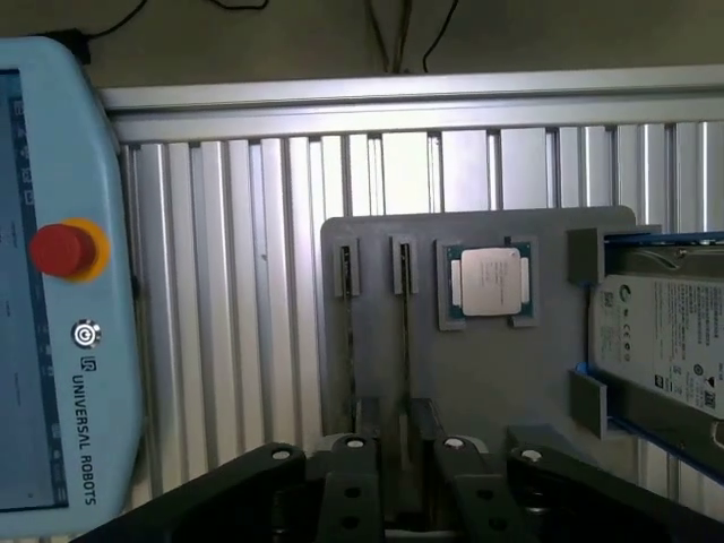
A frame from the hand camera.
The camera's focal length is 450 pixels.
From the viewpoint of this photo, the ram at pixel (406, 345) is 29 centimeters away.
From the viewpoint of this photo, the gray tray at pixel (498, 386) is 30 centimeters away.
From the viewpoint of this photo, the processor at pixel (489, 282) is 28 centimeters away.
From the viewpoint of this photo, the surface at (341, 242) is 27 centimeters away.
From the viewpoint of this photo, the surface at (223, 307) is 30 centimeters away.
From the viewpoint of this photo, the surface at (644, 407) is 24 centimeters away.
